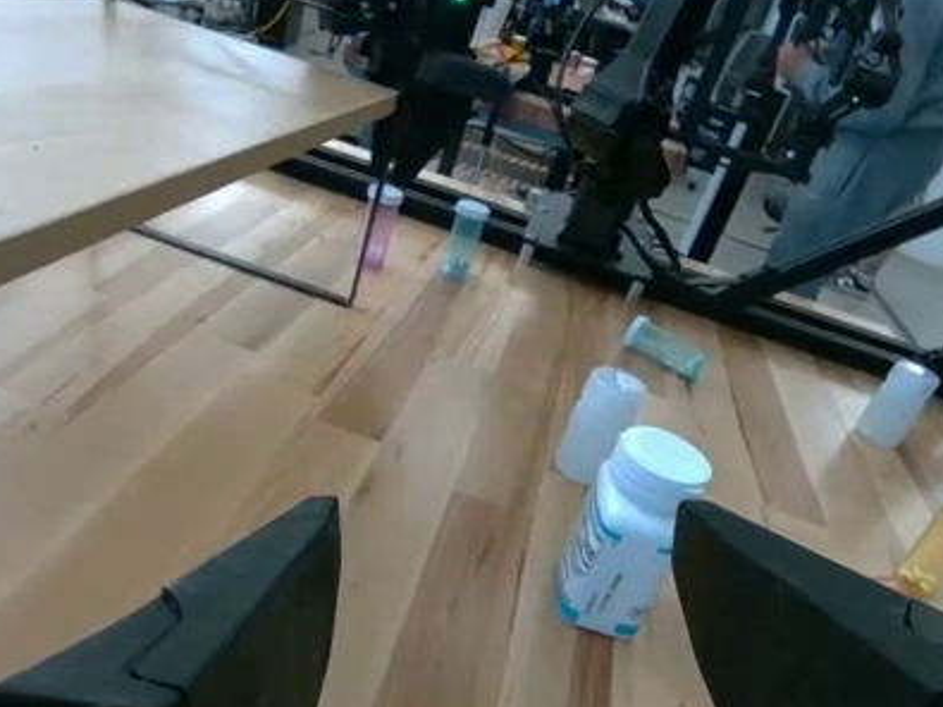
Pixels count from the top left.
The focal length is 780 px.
Gripper needs to go left or right to reach the white jar at (655, 471)? Answer in JSON.
Answer:
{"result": "right"}
camera to the white jar at (655, 471) distance pls
(Unit: cm) Answer in JSON.
Answer:
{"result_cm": 30.0}
